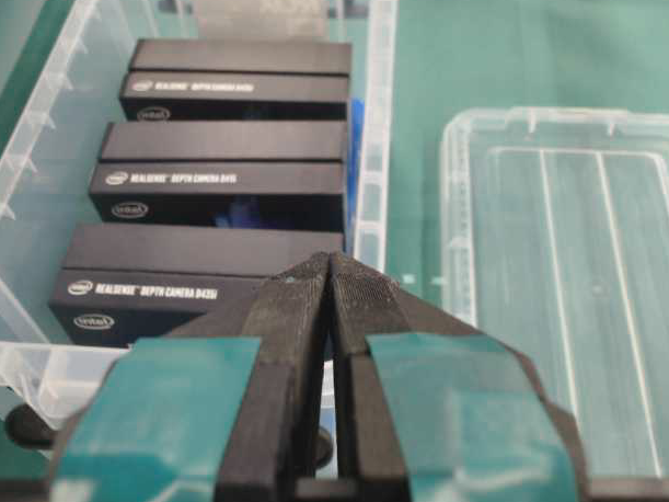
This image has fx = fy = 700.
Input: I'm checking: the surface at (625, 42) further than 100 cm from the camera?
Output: no
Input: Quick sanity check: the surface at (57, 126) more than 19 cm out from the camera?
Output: yes
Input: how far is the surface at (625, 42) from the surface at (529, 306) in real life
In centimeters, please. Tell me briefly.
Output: Straight line: 30.7 cm.
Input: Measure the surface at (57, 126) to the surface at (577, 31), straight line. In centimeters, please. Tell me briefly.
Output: 47.9 cm or so.
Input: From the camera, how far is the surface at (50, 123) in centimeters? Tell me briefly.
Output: The surface at (50, 123) sits about 36.8 cm away.
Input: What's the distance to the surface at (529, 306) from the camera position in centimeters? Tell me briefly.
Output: Roughly 47.3 cm from the viewpoint.
